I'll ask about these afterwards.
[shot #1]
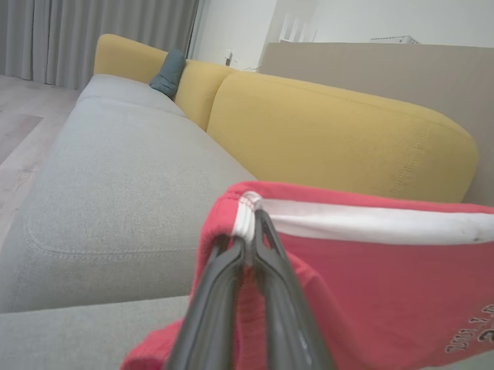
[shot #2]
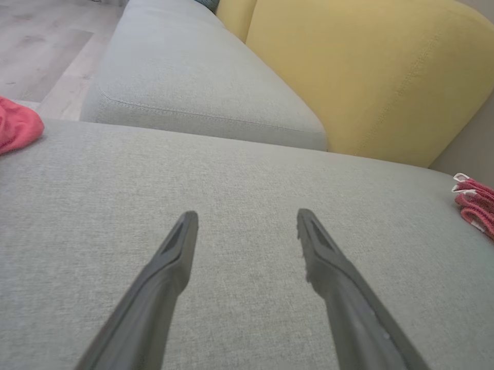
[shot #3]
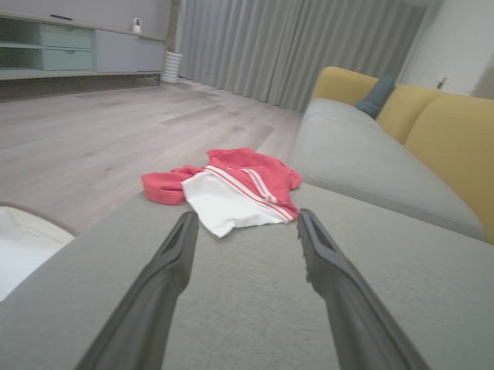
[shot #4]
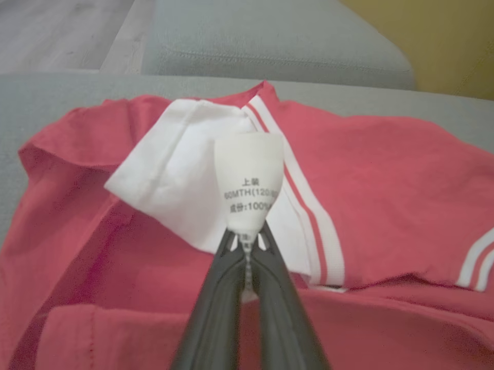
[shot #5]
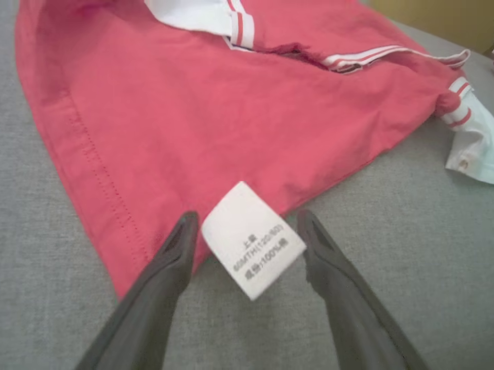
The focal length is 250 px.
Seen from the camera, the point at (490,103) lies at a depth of 1 foot.
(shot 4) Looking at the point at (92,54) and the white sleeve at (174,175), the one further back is the point at (92,54).
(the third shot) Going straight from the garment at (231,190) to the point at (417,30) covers 13 feet.
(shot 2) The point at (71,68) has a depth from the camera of 4 feet.
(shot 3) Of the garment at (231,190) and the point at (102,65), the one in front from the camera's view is the garment at (231,190).
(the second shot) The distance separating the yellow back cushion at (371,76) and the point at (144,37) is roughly 2 feet.
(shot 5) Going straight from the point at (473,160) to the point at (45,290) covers 1 foot.
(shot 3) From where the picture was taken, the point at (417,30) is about 10 feet away.
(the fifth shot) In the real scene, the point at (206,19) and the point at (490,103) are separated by 1 foot, point to point.
